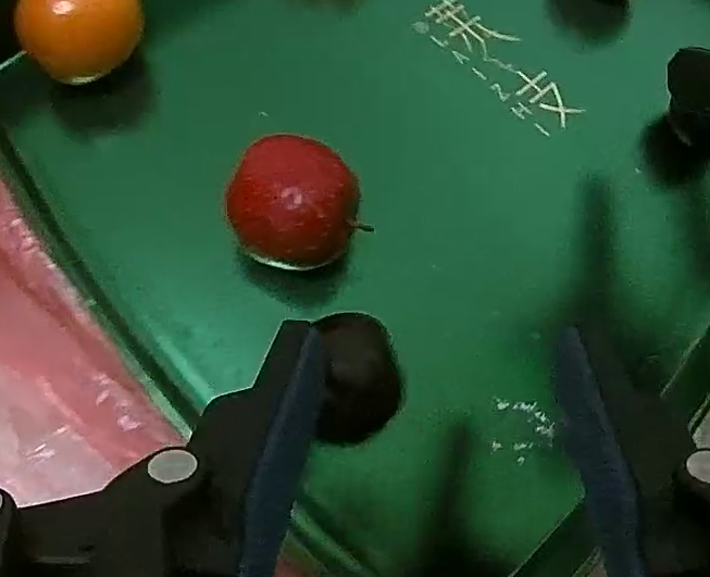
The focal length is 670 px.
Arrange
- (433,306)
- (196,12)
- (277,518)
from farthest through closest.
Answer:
(196,12), (433,306), (277,518)

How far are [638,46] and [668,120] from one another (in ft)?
0.111

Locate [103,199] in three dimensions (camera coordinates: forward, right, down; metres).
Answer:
(0.178, -0.071, -0.023)

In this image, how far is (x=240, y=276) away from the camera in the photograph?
0.575ft

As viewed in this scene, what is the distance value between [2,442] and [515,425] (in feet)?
0.432

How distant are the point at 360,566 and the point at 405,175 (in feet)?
0.355

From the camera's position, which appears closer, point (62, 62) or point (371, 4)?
point (62, 62)

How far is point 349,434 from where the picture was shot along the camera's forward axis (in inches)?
6.27

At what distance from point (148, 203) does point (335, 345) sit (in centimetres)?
7.1

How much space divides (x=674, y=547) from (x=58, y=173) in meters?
0.176

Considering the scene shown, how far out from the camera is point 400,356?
0.563 ft

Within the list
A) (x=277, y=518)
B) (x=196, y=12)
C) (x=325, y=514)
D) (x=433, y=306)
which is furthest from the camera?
(x=196, y=12)

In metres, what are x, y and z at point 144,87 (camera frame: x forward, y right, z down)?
(0.191, -0.066, -0.059)

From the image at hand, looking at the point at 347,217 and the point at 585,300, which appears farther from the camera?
the point at 585,300

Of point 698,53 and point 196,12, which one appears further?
point 196,12

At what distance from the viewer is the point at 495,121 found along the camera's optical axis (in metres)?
0.200

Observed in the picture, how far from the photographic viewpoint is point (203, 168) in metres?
0.184

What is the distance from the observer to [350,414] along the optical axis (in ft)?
0.490

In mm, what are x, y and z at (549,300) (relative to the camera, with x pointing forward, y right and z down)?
(181, 54, 4)

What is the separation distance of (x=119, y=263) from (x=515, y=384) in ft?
0.359

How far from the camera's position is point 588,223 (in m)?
0.191

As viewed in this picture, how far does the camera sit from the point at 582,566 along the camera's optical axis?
125 mm

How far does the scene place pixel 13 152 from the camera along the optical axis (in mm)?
177
